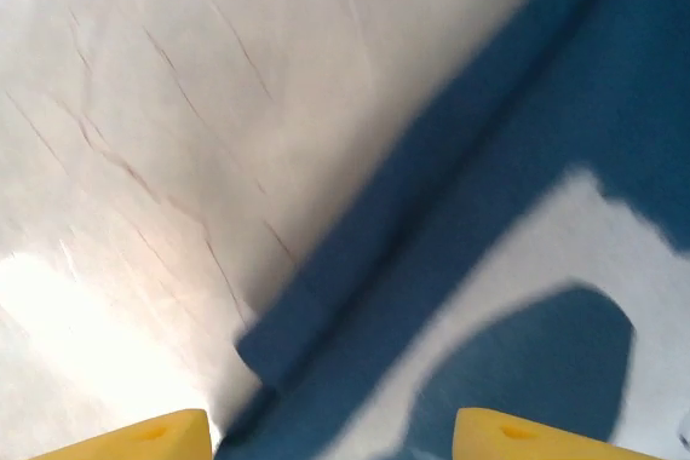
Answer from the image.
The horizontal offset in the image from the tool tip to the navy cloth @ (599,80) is 2.7 in right.
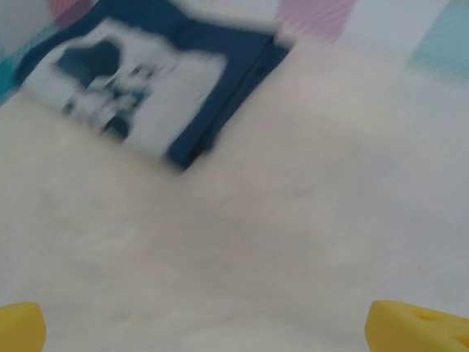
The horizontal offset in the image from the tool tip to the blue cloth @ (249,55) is 2.0 in right.
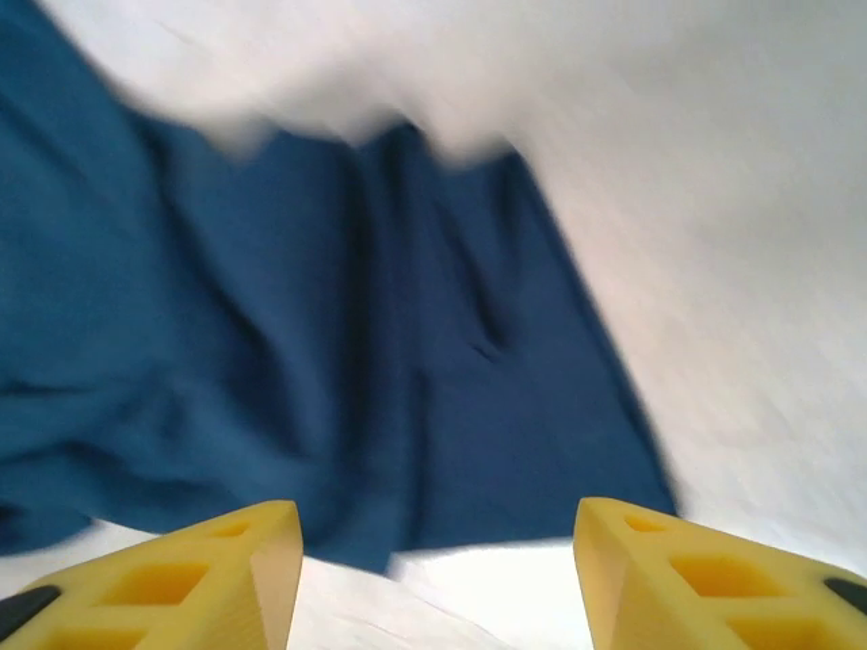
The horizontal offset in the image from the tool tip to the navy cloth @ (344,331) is 1.3 in left.
